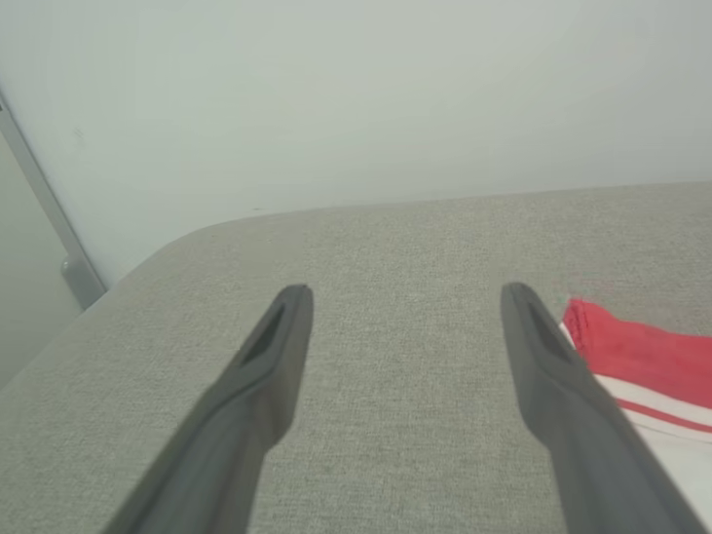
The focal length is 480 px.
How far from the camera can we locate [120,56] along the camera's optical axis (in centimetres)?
70.2

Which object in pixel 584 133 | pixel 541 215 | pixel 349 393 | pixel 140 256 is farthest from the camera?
pixel 140 256

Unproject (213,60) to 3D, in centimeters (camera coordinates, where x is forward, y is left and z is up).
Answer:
(66.9, 18.8, 27.8)

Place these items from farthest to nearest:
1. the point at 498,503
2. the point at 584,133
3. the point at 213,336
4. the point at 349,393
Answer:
the point at 584,133 > the point at 213,336 > the point at 349,393 > the point at 498,503

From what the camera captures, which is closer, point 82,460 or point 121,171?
point 82,460

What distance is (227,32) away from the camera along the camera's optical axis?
64.4 centimetres

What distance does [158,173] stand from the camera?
0.796m

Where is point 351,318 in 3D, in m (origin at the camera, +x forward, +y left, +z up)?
(0.335, 0.002, -0.035)

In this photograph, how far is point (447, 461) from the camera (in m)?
0.225

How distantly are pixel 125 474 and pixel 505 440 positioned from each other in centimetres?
20.2

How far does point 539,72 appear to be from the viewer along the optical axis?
0.561 metres

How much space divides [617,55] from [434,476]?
21.32 inches

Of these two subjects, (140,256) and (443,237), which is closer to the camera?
(443,237)

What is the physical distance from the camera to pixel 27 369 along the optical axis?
0.406 m

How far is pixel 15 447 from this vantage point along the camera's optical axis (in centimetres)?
31.8

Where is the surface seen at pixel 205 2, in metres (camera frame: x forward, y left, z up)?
(0.630, 0.190, 0.338)

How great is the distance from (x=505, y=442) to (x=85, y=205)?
85.7 centimetres

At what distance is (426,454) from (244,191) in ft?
2.017

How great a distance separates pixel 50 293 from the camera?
87.1cm

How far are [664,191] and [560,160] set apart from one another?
0.215 metres

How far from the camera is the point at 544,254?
347 millimetres

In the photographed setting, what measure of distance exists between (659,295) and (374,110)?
1.520ft
